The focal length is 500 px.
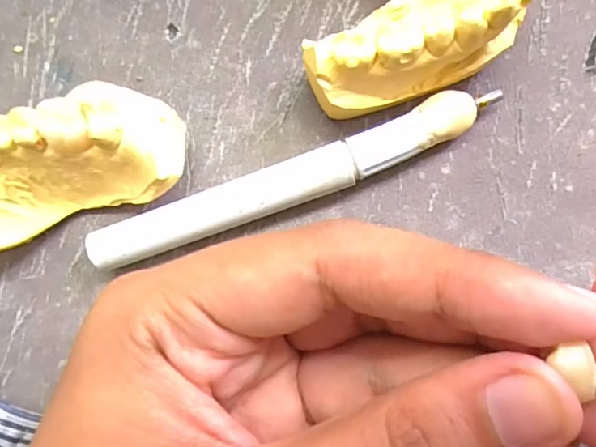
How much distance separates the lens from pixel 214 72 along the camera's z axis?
0.146m

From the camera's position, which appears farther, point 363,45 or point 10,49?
point 10,49

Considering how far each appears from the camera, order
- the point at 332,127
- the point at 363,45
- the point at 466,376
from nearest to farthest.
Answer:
the point at 466,376
the point at 363,45
the point at 332,127

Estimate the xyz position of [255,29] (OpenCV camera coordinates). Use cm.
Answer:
(-1.2, -5.6, 14.6)

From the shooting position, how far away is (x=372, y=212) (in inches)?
5.41

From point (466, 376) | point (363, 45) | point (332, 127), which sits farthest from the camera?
point (332, 127)

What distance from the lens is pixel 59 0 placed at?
0.153m

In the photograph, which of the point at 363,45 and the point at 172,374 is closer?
the point at 172,374

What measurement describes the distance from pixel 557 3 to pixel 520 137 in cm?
3.9

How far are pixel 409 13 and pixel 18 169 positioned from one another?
0.108 meters

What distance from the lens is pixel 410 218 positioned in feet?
0.448

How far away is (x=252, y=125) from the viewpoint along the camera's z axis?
0.470ft

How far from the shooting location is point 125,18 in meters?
0.150

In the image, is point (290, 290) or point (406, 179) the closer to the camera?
point (290, 290)

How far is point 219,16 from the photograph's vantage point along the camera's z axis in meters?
0.148

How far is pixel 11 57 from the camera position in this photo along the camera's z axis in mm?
152

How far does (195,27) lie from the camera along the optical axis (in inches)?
5.83

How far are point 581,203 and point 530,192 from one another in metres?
0.013

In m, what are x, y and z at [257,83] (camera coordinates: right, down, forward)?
(-0.012, -0.040, 0.144)

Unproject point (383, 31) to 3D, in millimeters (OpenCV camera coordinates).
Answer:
(20, -45, 119)

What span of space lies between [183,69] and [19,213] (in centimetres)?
6.0
